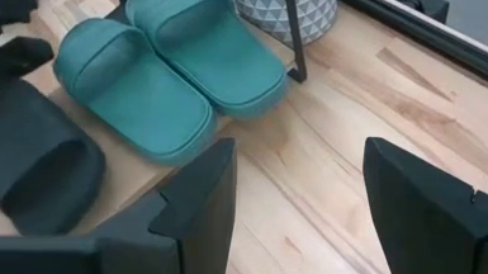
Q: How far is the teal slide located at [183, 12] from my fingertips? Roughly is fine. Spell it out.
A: three hundred sixty-six millimetres
